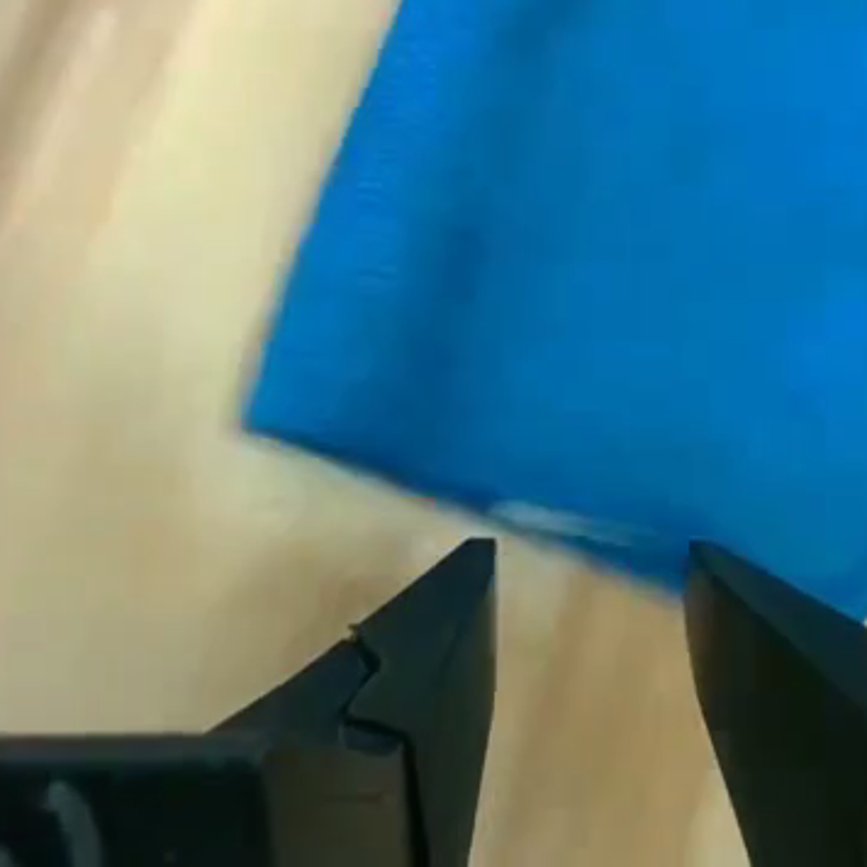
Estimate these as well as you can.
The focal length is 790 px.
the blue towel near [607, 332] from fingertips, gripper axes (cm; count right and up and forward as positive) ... (0.5, 2.5, 4.2)
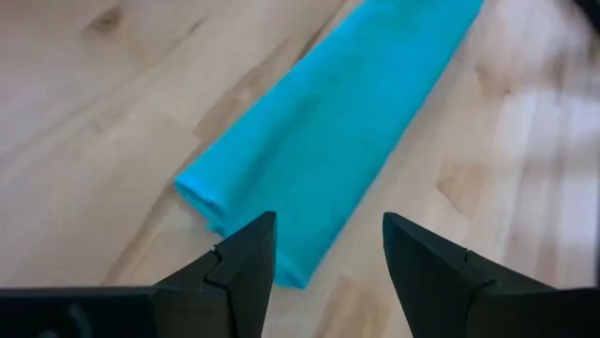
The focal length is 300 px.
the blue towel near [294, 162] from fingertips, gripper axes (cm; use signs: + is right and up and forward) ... (-1.4, 0.7, 4.9)
